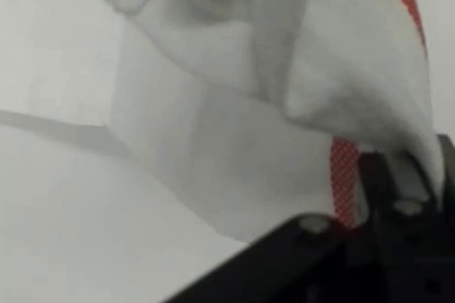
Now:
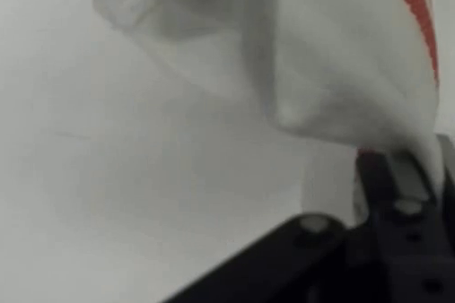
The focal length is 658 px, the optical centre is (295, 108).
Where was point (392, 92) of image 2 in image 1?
moved
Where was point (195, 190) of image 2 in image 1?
out of view
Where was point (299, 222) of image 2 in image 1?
on the gripper
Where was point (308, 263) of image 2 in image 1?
on the gripper
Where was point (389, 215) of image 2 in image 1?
on the gripper
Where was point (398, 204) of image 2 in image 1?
on the gripper
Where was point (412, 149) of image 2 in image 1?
on the gripper
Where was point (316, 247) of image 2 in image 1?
on the gripper
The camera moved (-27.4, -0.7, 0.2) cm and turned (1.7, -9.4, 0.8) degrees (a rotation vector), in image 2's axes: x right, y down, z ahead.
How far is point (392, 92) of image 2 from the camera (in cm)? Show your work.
In image 1: it moved, so can't triangulate
Depth by eye ≈ 16.2 cm
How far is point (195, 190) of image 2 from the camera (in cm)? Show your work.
In image 1: out of view, so can't triangulate
Depth by eye ≈ 39.6 cm
